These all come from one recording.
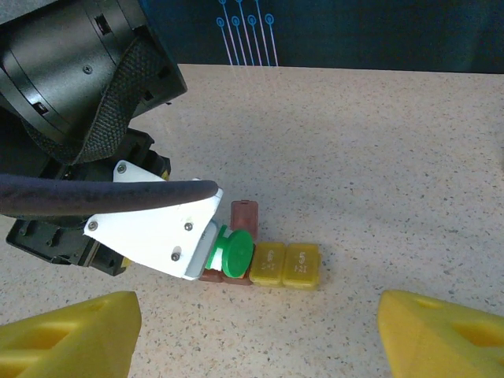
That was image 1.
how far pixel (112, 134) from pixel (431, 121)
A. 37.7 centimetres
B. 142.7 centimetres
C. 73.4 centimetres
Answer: A.
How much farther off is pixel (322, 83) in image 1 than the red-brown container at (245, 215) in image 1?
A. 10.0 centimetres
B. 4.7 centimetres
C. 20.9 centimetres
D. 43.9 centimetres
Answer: C.
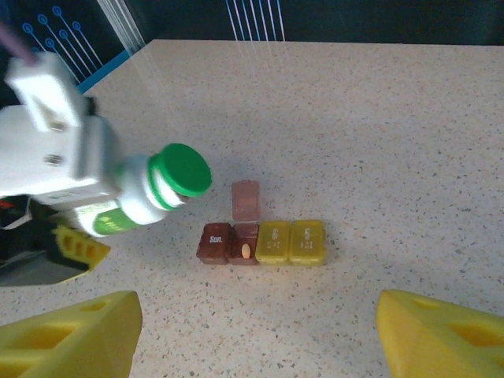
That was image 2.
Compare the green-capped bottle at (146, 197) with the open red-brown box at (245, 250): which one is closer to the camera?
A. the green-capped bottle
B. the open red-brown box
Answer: A.
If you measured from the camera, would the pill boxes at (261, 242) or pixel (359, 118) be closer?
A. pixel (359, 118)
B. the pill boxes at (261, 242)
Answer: B.
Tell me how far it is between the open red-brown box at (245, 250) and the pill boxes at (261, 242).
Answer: 1.7 centimetres
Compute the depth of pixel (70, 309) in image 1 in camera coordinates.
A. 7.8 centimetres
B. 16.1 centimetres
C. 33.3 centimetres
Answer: A.
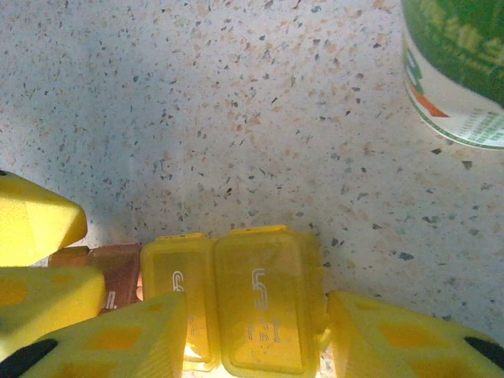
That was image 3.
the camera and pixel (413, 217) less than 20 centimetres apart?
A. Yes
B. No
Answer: A.
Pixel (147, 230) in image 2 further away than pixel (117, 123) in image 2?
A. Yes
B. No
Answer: B.
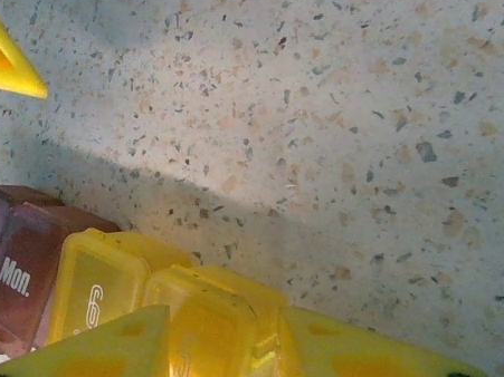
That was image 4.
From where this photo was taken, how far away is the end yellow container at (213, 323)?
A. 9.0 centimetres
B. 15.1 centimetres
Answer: A.
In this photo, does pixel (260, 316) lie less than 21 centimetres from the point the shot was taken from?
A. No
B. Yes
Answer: B.
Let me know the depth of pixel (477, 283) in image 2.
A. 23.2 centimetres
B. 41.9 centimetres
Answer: A.
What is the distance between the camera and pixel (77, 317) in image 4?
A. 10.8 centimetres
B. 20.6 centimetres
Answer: A.
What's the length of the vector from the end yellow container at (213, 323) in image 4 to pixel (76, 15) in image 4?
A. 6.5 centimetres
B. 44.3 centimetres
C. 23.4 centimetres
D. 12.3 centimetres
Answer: D.
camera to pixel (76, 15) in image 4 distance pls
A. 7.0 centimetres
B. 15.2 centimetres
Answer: B.
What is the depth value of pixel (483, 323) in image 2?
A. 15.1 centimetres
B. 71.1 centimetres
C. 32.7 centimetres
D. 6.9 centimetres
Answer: D.
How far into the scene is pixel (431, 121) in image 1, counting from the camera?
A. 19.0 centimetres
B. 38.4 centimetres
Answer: B.
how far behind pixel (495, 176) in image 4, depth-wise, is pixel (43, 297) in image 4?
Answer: 2.6 centimetres
